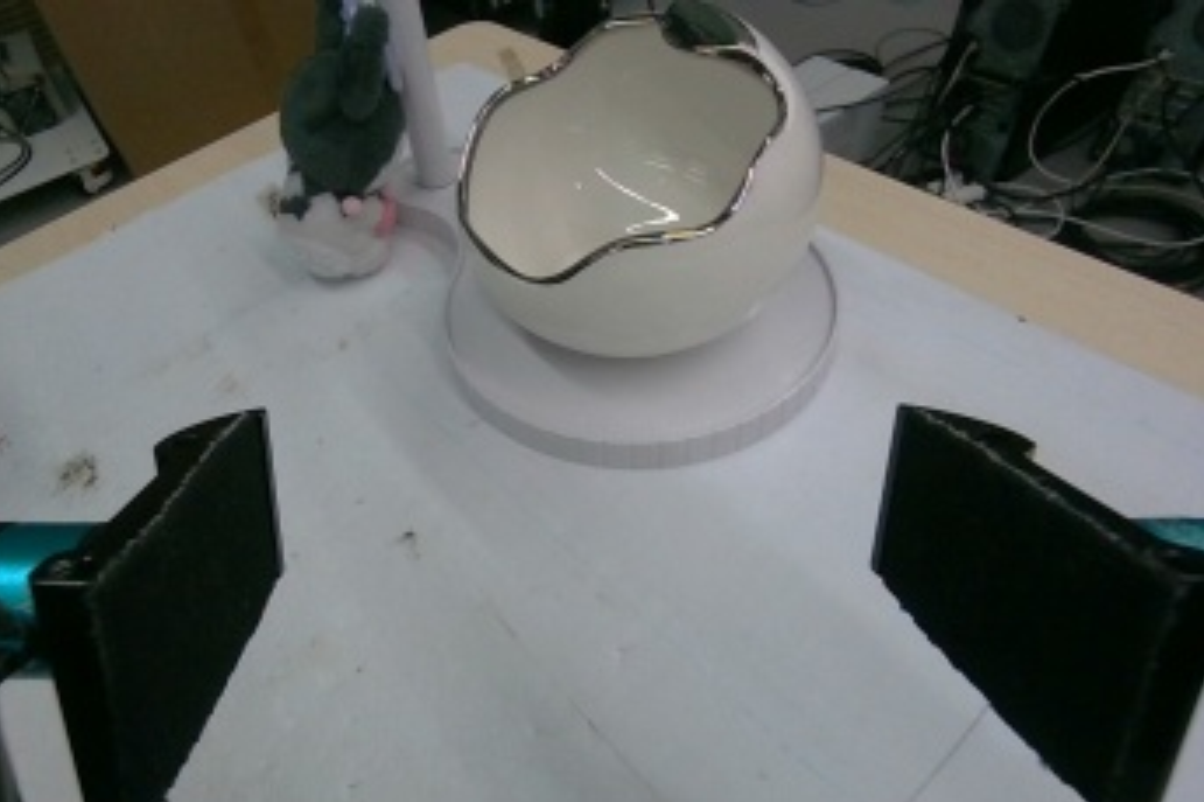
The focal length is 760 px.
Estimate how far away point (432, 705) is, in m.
0.238
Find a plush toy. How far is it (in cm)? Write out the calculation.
Location: (334, 208)
Edge pixels: (281, 133), (396, 142)
Span in pixels = √((396 − 281)² + (142 − 133)²) = 115 px
Actual span ≈ 5.2 cm
Distance = focal length × actual span / span in pixels = 760 × 5.2 / 115 = 34.4 cm
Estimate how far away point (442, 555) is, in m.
0.274
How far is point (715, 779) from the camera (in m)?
0.214
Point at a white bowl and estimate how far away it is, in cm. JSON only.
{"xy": [638, 190], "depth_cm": 33.4}
